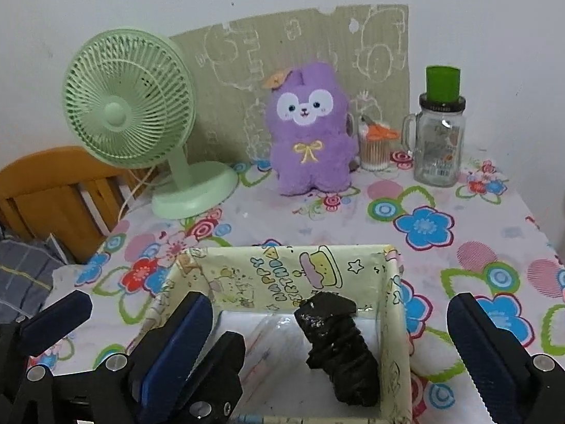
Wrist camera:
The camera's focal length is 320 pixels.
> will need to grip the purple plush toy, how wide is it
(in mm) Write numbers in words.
One hundred twenty-two millimetres.
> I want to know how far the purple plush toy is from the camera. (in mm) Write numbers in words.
Four hundred seventy-six millimetres.
